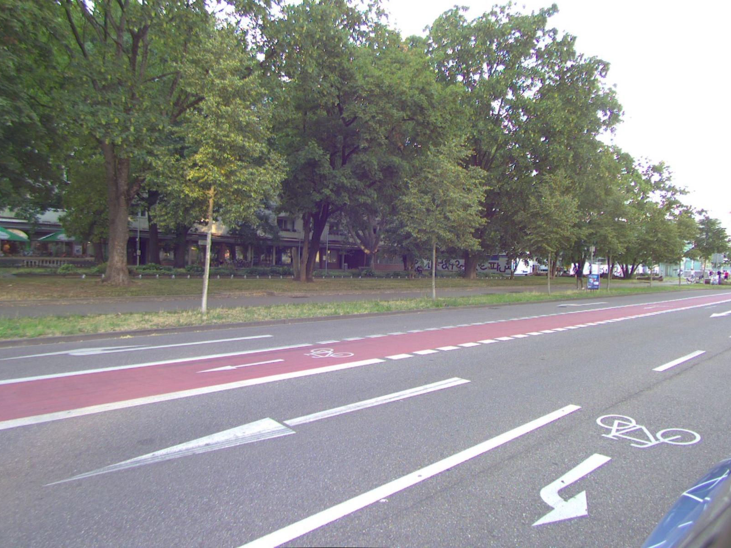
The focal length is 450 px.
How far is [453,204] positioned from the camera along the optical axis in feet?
60.0

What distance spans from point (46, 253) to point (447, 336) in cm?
4678

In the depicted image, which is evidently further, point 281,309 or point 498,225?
point 498,225

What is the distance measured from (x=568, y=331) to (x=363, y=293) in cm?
1076

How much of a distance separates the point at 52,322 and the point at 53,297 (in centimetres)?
411

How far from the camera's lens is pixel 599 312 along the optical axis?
16735 millimetres

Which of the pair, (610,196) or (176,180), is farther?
(610,196)

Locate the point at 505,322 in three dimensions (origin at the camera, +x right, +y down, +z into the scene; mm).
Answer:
(3918, 1309, 13088)

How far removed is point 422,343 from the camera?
9.04 metres

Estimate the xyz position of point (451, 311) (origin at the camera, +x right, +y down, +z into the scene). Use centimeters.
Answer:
(304, 127, 1647)

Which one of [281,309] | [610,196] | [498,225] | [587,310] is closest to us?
[281,309]

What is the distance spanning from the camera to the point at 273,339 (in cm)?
922

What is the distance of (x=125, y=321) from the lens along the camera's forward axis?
33.9 ft

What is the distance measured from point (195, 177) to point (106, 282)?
805cm

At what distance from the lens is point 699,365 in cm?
765

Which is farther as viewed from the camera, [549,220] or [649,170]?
[649,170]

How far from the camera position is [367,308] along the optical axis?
598 inches

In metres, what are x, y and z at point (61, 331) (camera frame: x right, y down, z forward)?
(-6.18, 1.14, 8.83)

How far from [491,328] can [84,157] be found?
68.5ft

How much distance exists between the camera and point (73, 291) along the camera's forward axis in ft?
48.1

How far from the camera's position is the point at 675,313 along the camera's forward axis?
16.6 metres

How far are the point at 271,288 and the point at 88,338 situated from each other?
10.8 metres

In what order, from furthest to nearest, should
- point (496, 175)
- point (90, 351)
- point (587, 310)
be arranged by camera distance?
1. point (496, 175)
2. point (587, 310)
3. point (90, 351)
